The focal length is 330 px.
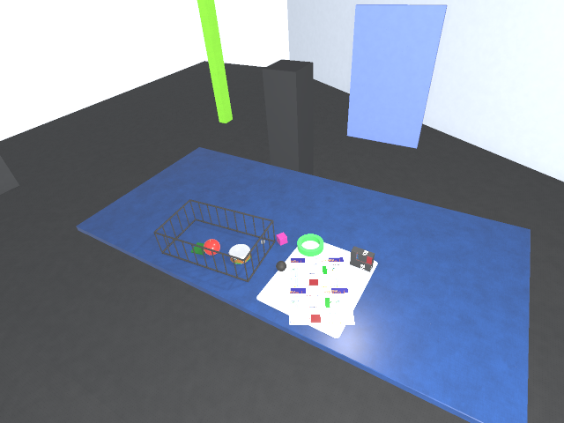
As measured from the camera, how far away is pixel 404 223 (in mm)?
1443

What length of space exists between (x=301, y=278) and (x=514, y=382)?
0.68 m

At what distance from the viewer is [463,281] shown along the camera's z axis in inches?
46.51

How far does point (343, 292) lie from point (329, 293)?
0.05 metres

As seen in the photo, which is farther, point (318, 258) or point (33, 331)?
point (33, 331)

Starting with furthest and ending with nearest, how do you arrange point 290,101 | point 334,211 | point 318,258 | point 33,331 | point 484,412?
point 290,101, point 33,331, point 334,211, point 318,258, point 484,412

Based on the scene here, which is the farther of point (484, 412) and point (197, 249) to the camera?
point (197, 249)

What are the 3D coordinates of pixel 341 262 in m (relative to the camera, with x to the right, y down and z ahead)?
(0.229, 0.195, 1.285)

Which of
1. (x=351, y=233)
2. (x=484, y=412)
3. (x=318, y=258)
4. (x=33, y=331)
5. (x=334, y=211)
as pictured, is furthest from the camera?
(x=33, y=331)

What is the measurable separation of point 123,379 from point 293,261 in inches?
42.97

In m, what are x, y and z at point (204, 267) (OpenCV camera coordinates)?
(-0.304, 0.218, 1.303)

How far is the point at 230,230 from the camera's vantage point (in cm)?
147.4

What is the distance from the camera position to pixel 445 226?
1414 millimetres

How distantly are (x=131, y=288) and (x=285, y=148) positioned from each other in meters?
1.46

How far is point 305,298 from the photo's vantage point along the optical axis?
116.2 centimetres

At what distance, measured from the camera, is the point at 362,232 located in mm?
1414

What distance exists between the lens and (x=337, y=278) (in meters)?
1.22

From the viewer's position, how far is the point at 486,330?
3.383ft

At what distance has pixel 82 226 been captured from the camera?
1.55 metres

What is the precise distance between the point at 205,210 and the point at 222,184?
0.731ft

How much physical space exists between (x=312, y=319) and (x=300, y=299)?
9.0 cm

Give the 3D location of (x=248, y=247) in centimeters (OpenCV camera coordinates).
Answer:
(-13.5, 14.2, 133.3)

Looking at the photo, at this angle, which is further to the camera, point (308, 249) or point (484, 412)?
point (308, 249)
